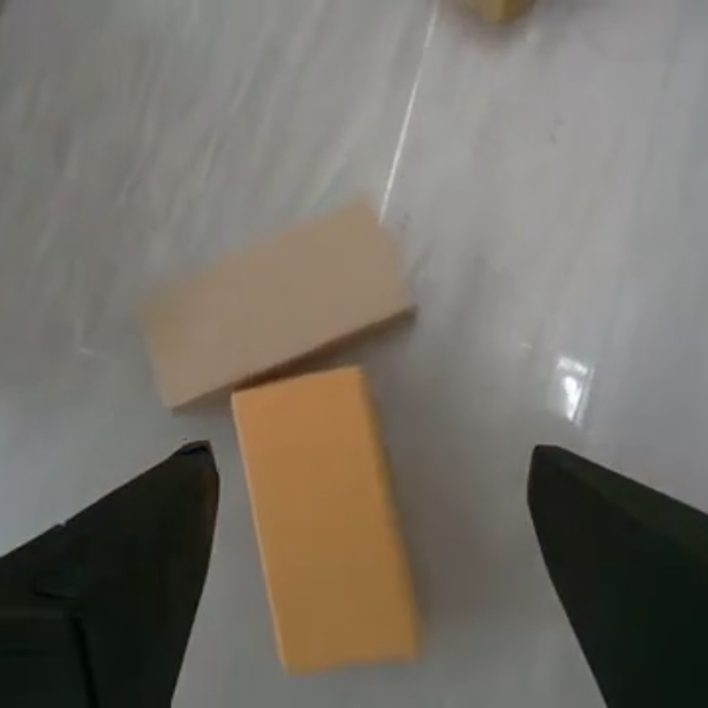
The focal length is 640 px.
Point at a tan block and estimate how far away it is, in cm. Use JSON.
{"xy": [276, 307], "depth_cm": 14.4}
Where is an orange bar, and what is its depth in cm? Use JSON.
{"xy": [323, 522], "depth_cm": 13.5}
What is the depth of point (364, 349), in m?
0.155
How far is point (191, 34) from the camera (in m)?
0.171
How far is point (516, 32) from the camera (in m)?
0.155
